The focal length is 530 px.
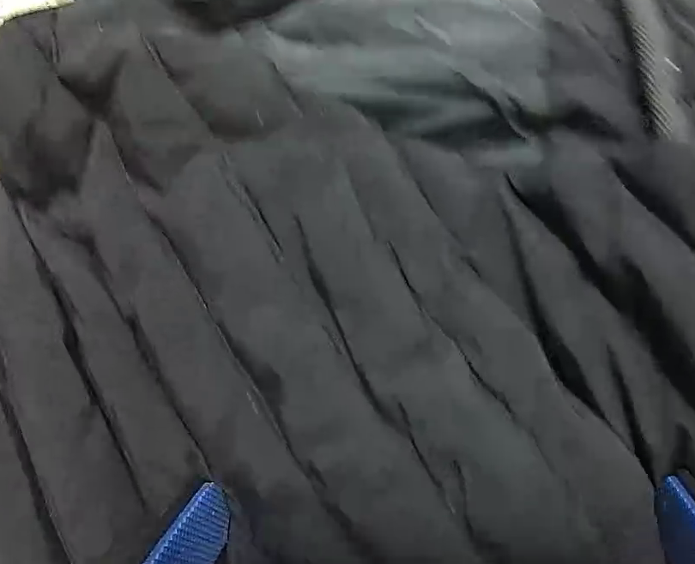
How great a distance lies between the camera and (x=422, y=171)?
131mm

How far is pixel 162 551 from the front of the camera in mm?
80

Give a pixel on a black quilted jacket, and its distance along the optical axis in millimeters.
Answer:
(400,305), 118 millimeters

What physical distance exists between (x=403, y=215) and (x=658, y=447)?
0.080 metres

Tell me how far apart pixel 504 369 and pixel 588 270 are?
0.031m

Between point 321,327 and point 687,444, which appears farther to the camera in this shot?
point 321,327

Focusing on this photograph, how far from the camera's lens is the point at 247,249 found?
13.2 centimetres

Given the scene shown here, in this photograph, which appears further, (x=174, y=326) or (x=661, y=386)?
(x=174, y=326)

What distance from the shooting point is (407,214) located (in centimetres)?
12.7

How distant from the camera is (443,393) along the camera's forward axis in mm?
108

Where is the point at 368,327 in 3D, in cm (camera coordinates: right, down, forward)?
(0.5, 1.0, 11.8)

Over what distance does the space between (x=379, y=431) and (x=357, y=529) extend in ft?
0.070

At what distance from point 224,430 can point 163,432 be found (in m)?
0.017

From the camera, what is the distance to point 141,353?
0.131 meters

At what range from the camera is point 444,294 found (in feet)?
0.388

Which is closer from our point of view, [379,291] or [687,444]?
[687,444]

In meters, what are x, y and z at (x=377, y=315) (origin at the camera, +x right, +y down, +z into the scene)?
(0.007, 0.008, 0.118)

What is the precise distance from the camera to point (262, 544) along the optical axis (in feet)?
0.334
